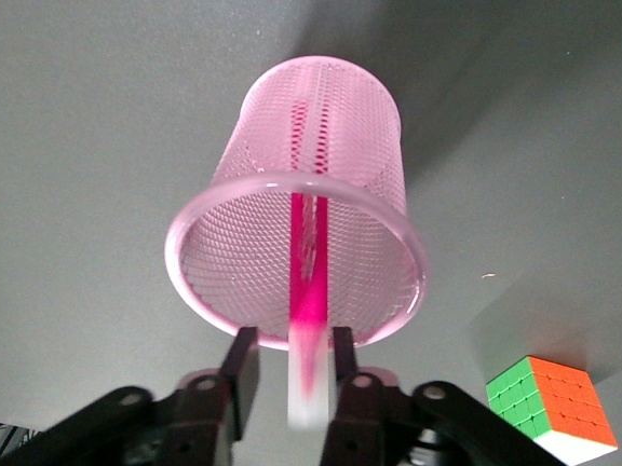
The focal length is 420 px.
The TCP must translate sideways to align with the pink marker near (306, 272), by 0.5 cm to the right.
Before approaching the colour cube near (552, 407), the arm must first move 18.4 cm to the right and 9.8 cm down.
Only counting the approach direction, the colour cube near (552, 407) is forward of the fingertip plane by 14.0 cm.
